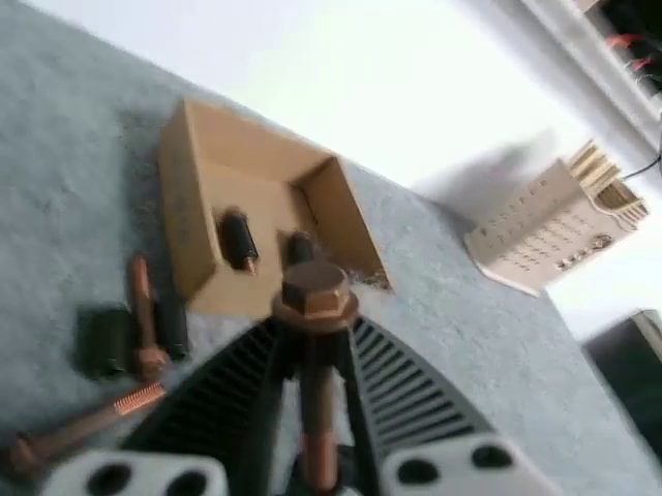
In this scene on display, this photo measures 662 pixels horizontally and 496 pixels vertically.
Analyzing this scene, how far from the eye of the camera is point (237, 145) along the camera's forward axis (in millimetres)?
385

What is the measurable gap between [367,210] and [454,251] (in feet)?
0.495

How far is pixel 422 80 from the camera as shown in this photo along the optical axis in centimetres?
50.9

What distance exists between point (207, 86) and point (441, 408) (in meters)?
0.439

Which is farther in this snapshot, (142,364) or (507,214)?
(507,214)

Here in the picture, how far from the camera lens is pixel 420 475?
0.249ft

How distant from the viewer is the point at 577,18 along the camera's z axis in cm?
46.6

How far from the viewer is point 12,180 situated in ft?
0.873

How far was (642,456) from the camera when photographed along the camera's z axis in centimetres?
57.2

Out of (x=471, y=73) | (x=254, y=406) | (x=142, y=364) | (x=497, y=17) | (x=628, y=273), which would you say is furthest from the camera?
(x=628, y=273)

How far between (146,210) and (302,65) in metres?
0.236

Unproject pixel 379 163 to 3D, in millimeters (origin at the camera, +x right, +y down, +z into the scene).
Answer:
(60, -106, 586)

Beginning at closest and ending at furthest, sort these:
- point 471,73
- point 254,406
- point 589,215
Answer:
point 254,406, point 471,73, point 589,215

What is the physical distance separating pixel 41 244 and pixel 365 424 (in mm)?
235

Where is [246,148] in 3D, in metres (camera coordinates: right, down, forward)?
(-0.071, -0.083, 0.391)

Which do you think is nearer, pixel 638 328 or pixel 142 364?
pixel 142 364

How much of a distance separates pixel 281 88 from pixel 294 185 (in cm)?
11.1

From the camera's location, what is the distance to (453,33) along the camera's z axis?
475 millimetres

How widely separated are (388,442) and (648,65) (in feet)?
2.281

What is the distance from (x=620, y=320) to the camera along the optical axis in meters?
1.080

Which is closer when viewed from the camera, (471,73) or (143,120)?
(143,120)

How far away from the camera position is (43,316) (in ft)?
0.757

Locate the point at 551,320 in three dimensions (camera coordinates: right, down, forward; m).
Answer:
(0.315, 0.104, 0.669)
